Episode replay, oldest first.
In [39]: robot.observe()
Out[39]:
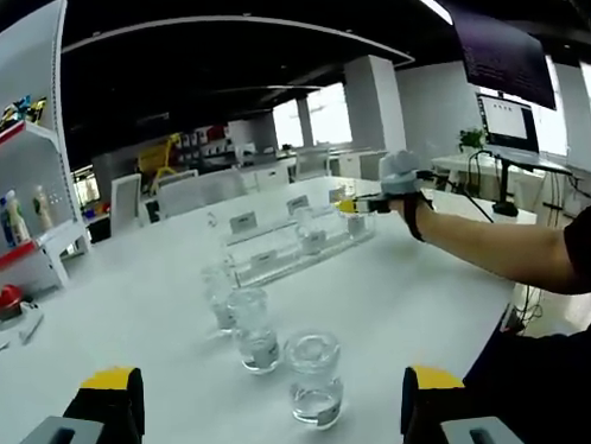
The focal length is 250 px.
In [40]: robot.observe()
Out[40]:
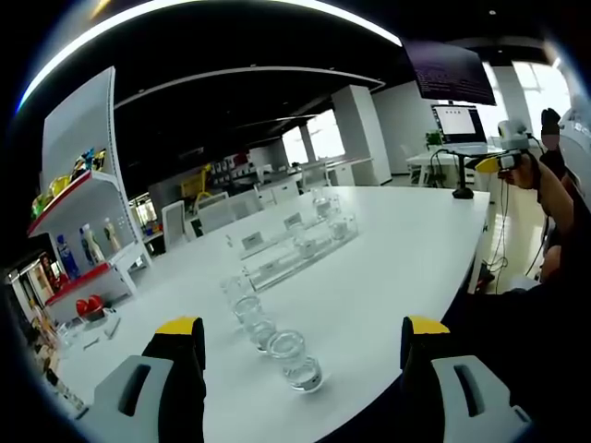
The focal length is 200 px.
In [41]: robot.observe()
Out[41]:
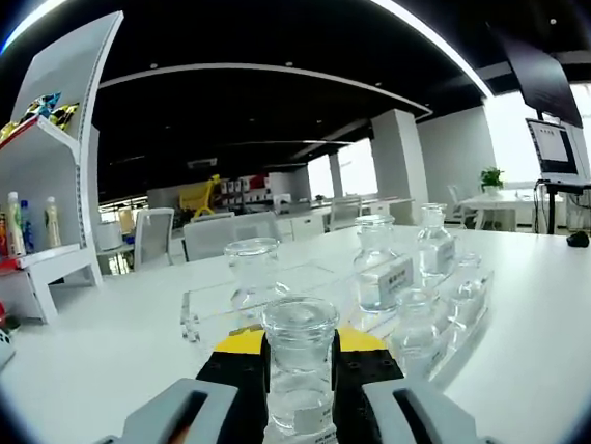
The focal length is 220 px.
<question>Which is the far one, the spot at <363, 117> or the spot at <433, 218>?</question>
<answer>The spot at <363, 117>.</answer>
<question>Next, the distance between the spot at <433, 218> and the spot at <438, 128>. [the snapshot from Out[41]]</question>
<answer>533.5 centimetres.</answer>
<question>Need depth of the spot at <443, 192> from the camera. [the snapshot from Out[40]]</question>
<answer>69.0 centimetres.</answer>
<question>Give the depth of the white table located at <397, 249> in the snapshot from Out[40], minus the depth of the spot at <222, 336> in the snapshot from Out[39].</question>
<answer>13.0 centimetres.</answer>
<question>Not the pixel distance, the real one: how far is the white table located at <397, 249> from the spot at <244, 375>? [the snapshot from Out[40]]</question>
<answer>41.1 centimetres.</answer>
